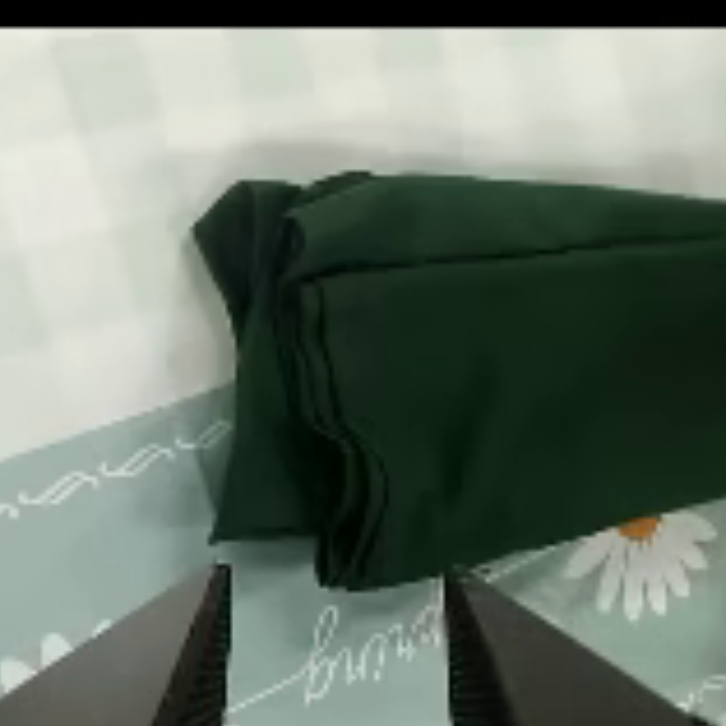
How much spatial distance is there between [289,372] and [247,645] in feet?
0.382

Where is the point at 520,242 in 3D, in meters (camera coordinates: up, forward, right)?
(0.055, 0.517, 0.072)

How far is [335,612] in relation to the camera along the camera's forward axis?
484 mm

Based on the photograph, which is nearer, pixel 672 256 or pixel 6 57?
pixel 6 57

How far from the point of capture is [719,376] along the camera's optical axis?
0.562m

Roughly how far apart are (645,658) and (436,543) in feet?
0.501

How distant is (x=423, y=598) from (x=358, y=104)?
230mm

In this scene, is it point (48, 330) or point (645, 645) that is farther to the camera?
point (645, 645)

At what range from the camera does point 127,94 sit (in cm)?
46.5

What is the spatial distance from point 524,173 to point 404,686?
10.13 inches

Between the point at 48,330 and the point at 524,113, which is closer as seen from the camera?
the point at 48,330

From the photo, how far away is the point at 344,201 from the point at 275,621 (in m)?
0.182

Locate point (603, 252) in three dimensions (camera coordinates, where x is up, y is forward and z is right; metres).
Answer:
(0.053, 0.535, 0.115)

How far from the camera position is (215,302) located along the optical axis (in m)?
0.473

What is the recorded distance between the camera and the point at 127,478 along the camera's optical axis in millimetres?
445

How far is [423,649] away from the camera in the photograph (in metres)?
0.503

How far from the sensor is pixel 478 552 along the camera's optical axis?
48.8cm

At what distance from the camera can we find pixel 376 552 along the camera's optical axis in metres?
0.461

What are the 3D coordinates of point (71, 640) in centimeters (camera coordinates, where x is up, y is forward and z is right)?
(-10.8, 42.7, -11.4)

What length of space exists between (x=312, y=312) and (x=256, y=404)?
45 mm

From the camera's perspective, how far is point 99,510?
438 millimetres
